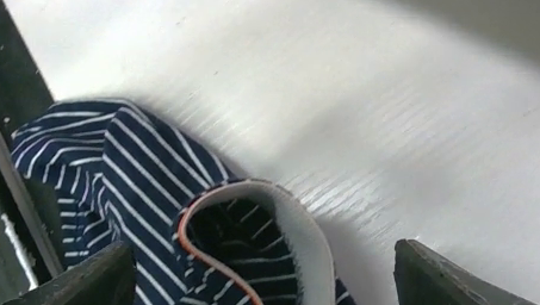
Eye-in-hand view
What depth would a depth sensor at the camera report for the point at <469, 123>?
That's 16.9cm.
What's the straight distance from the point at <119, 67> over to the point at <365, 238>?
Just about 12.8cm.
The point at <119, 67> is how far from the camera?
The camera is 22.4cm from the point at <119, 67>.
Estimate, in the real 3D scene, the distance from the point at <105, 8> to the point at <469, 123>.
The distance is about 16.2cm.
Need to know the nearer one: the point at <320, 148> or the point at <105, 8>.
The point at <320, 148>.
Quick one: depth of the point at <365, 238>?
Approximately 17.3cm.
